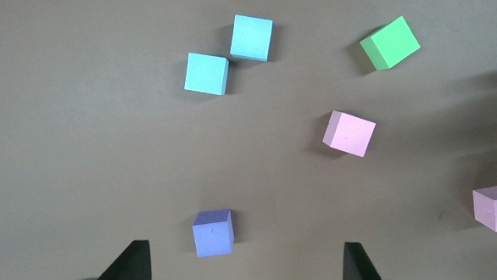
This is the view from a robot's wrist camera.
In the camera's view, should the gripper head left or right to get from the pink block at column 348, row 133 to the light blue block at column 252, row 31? left
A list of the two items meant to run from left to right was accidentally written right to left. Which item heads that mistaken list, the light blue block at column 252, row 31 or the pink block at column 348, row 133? the pink block
